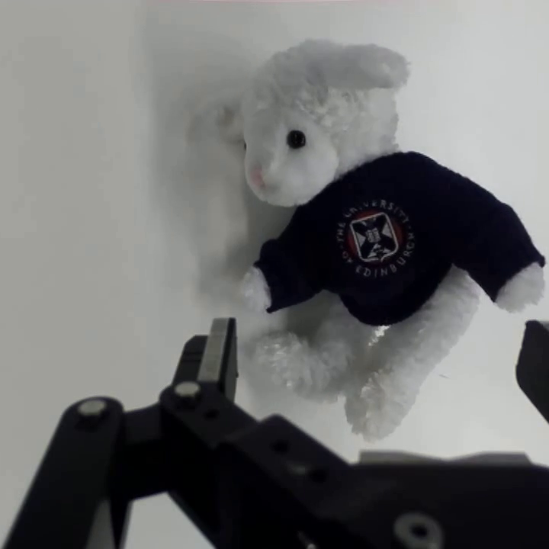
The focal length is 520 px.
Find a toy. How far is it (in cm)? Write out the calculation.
Location: (400, 237)
Endpoints: (244, 90), (439, 362)
Size in pixels = √((439 − 244)² + (362 − 90)²) = 335 px
True size ≈ 23.9 cm
Distance from the camera = focal length × true size ÷ size in pixels = 520 × 23.9 ÷ 335 = 37.1 cm
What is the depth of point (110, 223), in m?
0.410
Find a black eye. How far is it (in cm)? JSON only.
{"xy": [296, 138], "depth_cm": 33.4}
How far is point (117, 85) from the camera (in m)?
0.393
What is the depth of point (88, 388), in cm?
43.1
